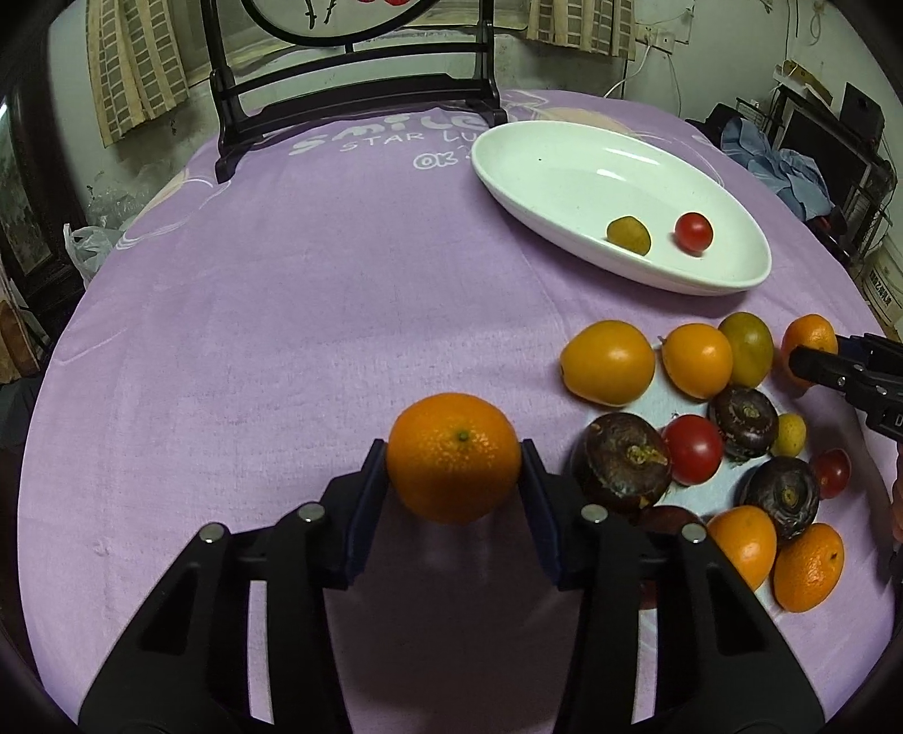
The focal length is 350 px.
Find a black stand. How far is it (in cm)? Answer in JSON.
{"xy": [242, 131], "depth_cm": 32.3}
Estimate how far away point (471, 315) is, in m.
0.172
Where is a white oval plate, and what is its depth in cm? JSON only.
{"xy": [565, 179], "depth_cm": 25.8}
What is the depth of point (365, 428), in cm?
13.8
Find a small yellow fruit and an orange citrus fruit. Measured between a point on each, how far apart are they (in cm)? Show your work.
Small yellow fruit: pixel (609, 360), depth ≈ 12.6 cm
Orange citrus fruit: pixel (452, 454), depth ≈ 9.7 cm
Difference across the image ≈ 6.7 cm
Depth difference = 12.6 − 9.7 = 2.9 cm
Total distance = √(difference across the image² + depth difference²) = √(6.7² + 2.9²) = 7.3 cm
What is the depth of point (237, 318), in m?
0.171
